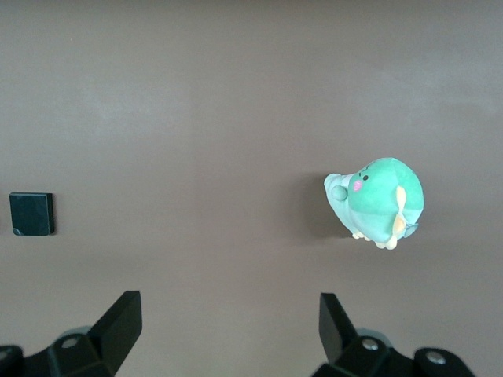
how much left or right till im lined up with the plush toy @ (378, 200)
Roughly is fine. Use a full sentence.
Answer: Centering the tool tip on the plush toy @ (378, 200) calls for a sideways translation of 7 inches right.
Project the fingertip-to-plush toy @ (378, 200) vector onto the approach axis: how long is it? Roughly is fine. Use a full sentence.
Answer: The fingertips would come level with the plush toy @ (378, 200) after a forward move of 10 inches.
